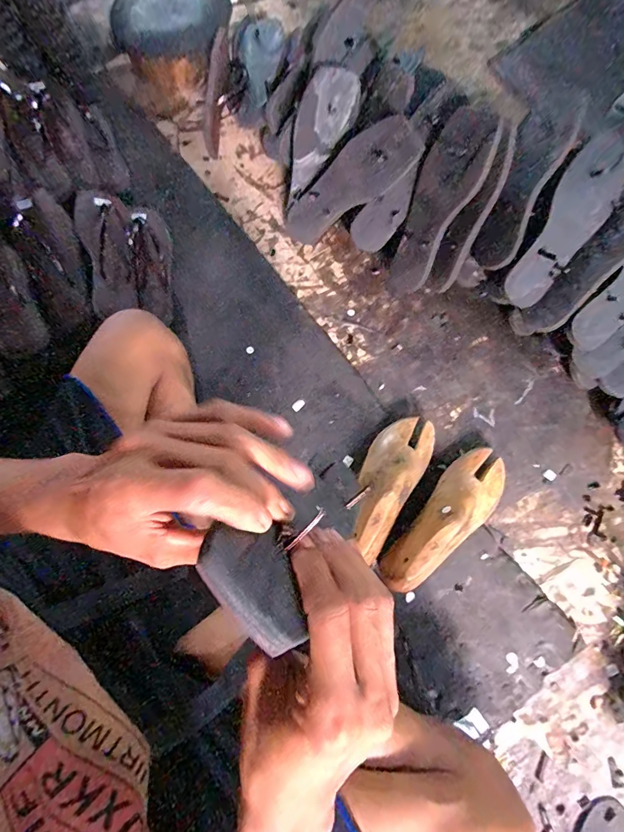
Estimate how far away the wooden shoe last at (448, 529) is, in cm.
52.5
